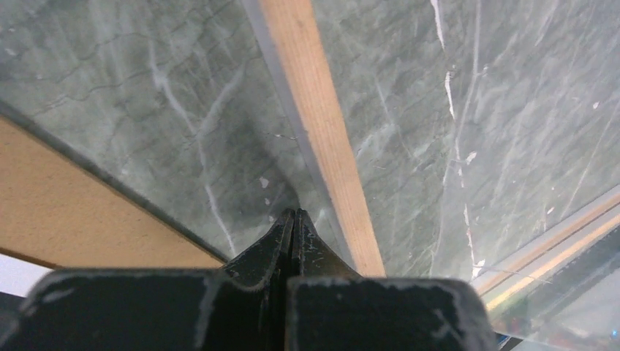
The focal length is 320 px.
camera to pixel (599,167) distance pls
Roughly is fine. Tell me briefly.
The distance from the camera to pixel (599,167) is 0.27 m.
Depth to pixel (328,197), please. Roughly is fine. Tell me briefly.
Along the camera's viewing axis, pixel (328,197) is 0.16 m out.
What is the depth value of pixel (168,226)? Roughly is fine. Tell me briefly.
The camera is separated from pixel (168,226) by 0.13 m.
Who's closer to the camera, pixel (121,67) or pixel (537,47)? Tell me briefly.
Looking at pixel (121,67) and pixel (537,47), the camera sits closer to pixel (121,67).
